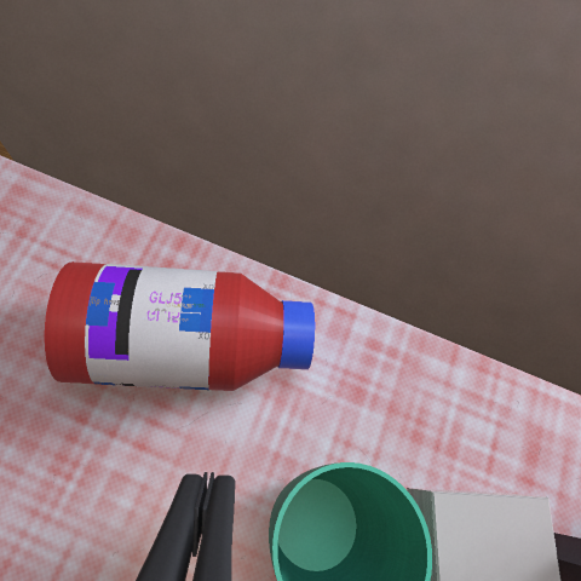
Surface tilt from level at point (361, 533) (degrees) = 81
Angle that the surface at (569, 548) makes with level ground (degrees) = 90
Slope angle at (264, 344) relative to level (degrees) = 42
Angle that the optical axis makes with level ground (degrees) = 68
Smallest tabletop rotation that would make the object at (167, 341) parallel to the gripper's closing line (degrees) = 0
